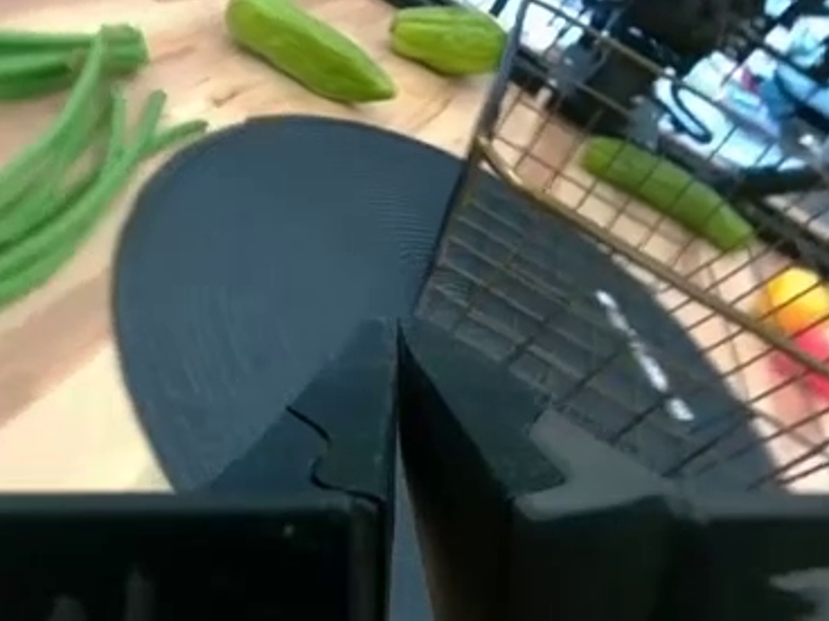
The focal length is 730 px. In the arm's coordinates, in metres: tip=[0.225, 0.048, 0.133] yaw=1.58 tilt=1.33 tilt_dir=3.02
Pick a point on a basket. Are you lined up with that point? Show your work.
Basket: pixel (510, 284)
Spot straight below the gripper: below the image
Error right in the image ≈ 0.181 m
Error up in the image ≈ 0.255 m
Image right, in the arm's axes = (cos(yaw), sin(yaw)) = (cos(1.58), sin(1.58)) = (-0.009, 1.000)
Image up, in the arm's axes = (-sin(yaw), cos(yaw)) = (-1.000, -0.009)
Move = error right × image right + error up × image up = 0.181 × (-0.009, 1.000) + 0.255 × (-1.000, -0.009) = (-0.257, 0.179) m
New position = tip + move = (0.225, 0.048) + (-0.257, 0.179) = (-0.032, 0.227) m
Distance to move = √((-0.257)² + 0.179²) = 0.313 m
Lined up (within 0.02 m)? 0.313 ≥ 0.02, so no
